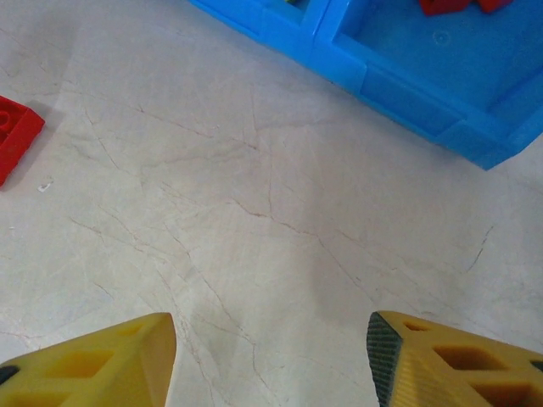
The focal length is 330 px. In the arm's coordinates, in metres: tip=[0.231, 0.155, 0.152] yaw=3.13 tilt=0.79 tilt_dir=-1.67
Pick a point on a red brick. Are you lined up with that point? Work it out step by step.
Red brick: at (13, 136)
Spot straight below the gripper: (255, 322)
Gap right in the image ≈ -0.173 m
Gap up in the image ≈ 0.127 m
Image right, in the arm's axes = (cos(yaw), sin(yaw)) = (cos(3.13), sin(3.13)) = (-1.000, 0.012)
Image up, in the arm's axes = (-sin(yaw), cos(yaw)) = (-0.012, -1.000)
Move = gap right * image right + gap up * image up = -0.173 * (-1.000, 0.012) + 0.127 * (-0.012, -1.000) = (0.171, -0.129) m
Goal = tip + move = (0.231, 0.155) + (0.171, -0.129) = (0.402, 0.026) m
Distance to move = sqrt(0.171^2 + (-0.129)^2) = 0.214 m
Lined up (within 0.02 m)? 0.214 >= 0.02, so no
